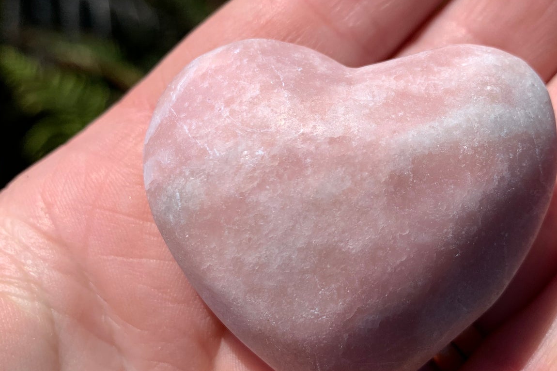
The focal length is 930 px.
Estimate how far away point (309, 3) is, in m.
0.156
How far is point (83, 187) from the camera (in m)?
0.143
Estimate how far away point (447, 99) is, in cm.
13.2
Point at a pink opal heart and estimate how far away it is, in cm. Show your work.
Location: (351, 202)
Opposite edges: (155, 213), (552, 185)
Span in pixels = √((552 − 155)² + (213 − 185)²) = 398 px
True span ≈ 5.6 cm
Depth = focal length × true span ÷ span in pixels = 930 × 5.6 ÷ 398 = 13.1 cm
